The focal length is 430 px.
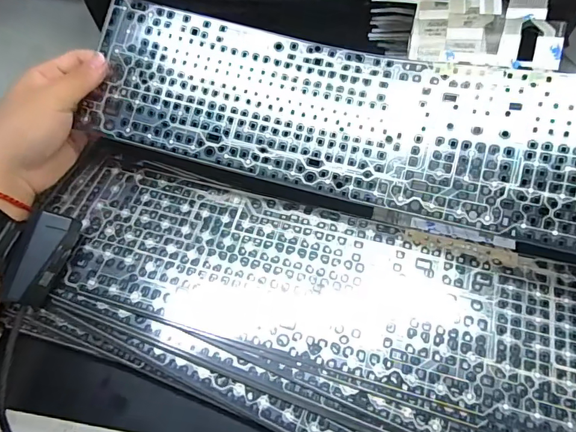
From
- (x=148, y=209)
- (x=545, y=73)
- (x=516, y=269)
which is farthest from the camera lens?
(x=148, y=209)

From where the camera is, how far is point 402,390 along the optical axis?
0.303 m

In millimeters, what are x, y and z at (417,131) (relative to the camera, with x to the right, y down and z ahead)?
(99, -66, 320)

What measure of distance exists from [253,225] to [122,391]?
0.515ft

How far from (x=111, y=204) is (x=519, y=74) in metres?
0.349

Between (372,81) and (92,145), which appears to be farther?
(92,145)

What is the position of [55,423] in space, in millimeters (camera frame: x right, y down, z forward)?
(-168, 149, 327)

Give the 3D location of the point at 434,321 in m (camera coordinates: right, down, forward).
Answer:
(0.108, 0.076, 0.321)

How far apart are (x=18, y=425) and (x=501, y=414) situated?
33.4 cm

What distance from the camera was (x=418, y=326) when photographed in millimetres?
320

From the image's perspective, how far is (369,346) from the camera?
1.038ft

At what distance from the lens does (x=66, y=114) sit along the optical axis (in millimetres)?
351

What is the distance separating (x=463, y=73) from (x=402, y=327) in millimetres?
196

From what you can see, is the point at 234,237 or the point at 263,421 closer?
the point at 263,421

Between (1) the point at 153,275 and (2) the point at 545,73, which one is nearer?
(2) the point at 545,73

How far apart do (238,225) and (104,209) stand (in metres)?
0.121

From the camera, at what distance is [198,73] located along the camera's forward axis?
0.352m

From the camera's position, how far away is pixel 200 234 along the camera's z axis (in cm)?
36.4

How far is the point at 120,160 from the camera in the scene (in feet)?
1.339

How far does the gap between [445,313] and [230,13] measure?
33.2cm

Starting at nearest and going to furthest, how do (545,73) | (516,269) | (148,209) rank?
(545,73)
(516,269)
(148,209)

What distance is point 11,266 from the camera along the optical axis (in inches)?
12.71

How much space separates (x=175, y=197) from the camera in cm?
38.2
